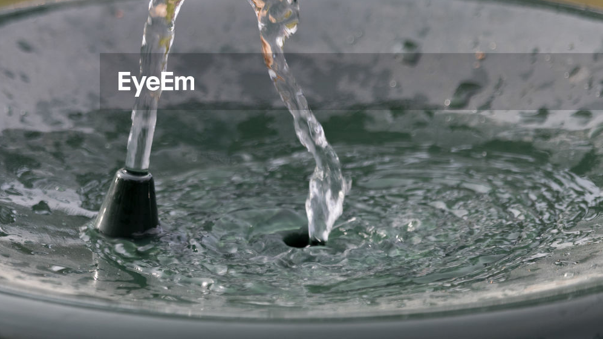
dist the black nozzle seen at (129,206) to the surface at (580,135)?
0.226 meters
distance camera the surface at (580,135)
0.739 meters
what depth is the black nozzle seen at (129,206) at
0.649 meters
Compare the depth of the surface at (100,110) and the surface at (543,216); which is closer to the camera?
the surface at (543,216)
The surface at (594,133) is how far from the camera?
0.737 meters
What is the direct line distance between the surface at (594,133) and the surface at (100,110)?
0.237 meters
